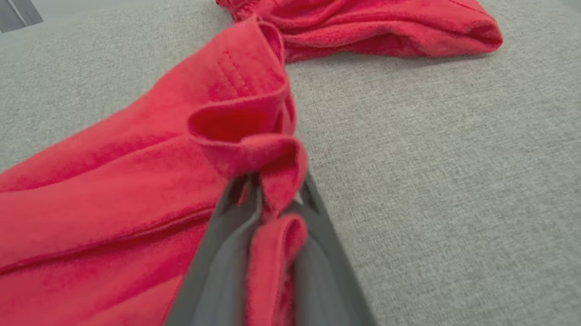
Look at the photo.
**Question:** Work out how far the spot at (18, 87) is from the camera's viewpoint.
A. 24.3 cm B. 12.1 cm C. 34.5 cm D. 17.1 cm
**Answer:** A

**Question:** Guess how far the spot at (527, 124) is from the lens.
A. 19.0 cm B. 31.7 cm C. 11.4 cm
**Answer:** A

**Question:** Estimate the camera's range to the spot at (218, 312).
A. 11.0 cm B. 6.2 cm C. 3.5 cm D. 1.9 cm
**Answer:** B

**Question:** In three-dimensional space, how far apart are the spot at (407, 87) and the spot at (555, 149)?
A. 10.6 cm B. 7.4 cm
**Answer:** B

**Question:** Tell me the distance from the viewpoint to the spot at (555, 149).
A. 12.3 cm B. 18.0 cm C. 8.4 cm
**Answer:** B

**Question:** From the spot at (527, 124), how far is the spot at (18, 87)?
A. 14.6 cm B. 150.5 cm C. 31.8 cm D. 69.2 cm
**Answer:** C

**Question:** So how far away from us is the spot at (326, 175) in this picture?
A. 4.1 cm B. 36.6 cm C. 17.7 cm D. 8.6 cm
**Answer:** C

